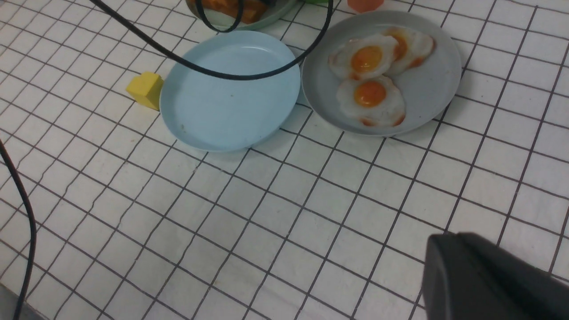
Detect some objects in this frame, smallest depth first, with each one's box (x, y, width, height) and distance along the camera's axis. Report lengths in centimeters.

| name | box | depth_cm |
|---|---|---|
| gray plate | [302, 11, 159, 125] | 47.9 |
| fried egg | [337, 76, 68, 51] | 48.0 |
| orange food piece | [354, 80, 33, 28] | 48.3 |
| fried egg | [328, 34, 70, 46] | 49.2 |
| fried egg | [383, 27, 52, 49] | 50.0 |
| yellow cube | [126, 72, 38, 39] | 52.7 |
| light blue plate | [160, 31, 141, 121] | 53.2 |

